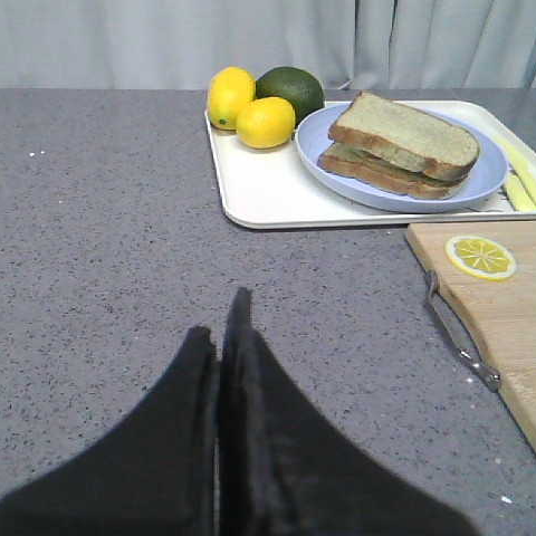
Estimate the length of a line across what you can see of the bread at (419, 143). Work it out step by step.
True size ≈ 13.7 cm
Endpoints: (344, 112), (472, 165)
Size in pixels = √((472 − 344)² + (165 − 112)²) = 139 px
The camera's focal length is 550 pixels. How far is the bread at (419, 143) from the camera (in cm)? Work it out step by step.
Distance from the camera = focal length × true size / size in pixels = 550 × 13.7 / 139 = 54.2 cm
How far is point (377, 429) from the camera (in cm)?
35.8
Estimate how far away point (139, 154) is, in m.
0.624
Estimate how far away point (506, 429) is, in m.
0.363
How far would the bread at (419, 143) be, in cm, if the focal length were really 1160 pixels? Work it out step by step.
Distance from the camera = focal length × true size / size in pixels = 1160 × 13.7 / 139 = 114.3 cm
